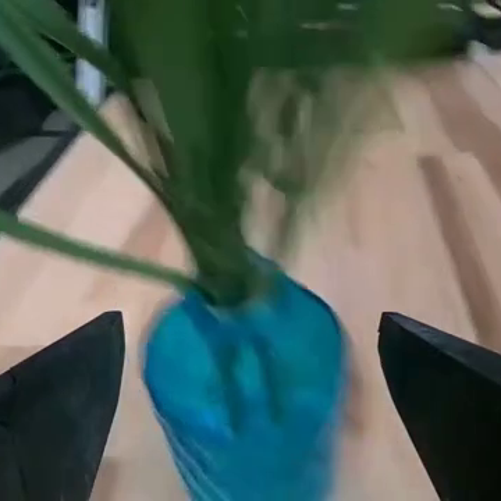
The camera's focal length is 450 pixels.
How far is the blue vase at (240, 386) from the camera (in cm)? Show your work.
Actual size ~ 5.7 cm
Edge pixels: (146, 386), (344, 386)
Size in pixels = 344 - 146 = 198 px
Depth = focal length * actual size / size in pixels = 450 * 5.7 / 198 = 13.0 cm
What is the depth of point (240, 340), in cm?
12.2
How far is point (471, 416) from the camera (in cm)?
7.3
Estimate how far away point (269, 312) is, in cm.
12.5
